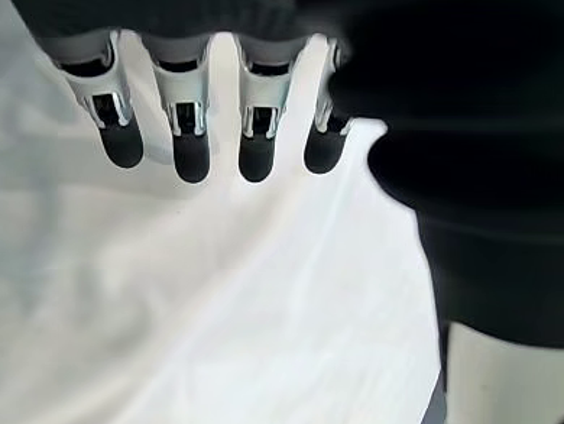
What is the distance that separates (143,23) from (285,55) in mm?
49

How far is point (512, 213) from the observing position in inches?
2.23

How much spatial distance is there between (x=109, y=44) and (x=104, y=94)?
0.061 feet

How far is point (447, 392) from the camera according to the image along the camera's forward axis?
0.274 ft

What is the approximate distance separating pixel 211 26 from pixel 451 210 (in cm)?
4.6

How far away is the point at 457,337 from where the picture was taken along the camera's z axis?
7.4cm

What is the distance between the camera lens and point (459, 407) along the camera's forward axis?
81 mm

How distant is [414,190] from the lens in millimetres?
65

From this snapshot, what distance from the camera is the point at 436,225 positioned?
0.066m

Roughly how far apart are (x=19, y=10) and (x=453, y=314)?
0.089 meters

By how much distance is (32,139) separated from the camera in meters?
0.135

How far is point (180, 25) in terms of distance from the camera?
76 mm

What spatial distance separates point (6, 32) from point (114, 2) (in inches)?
2.96

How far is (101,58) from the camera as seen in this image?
0.352ft

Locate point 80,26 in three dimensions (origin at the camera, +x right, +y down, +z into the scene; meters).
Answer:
(-0.034, -0.031, 0.079)

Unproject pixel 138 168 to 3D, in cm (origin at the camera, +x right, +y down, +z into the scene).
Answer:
(-5.3, -1.6, 16.7)

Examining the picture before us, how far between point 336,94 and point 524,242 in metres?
0.032

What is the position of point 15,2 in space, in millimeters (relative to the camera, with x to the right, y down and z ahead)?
(-45, -35, 79)
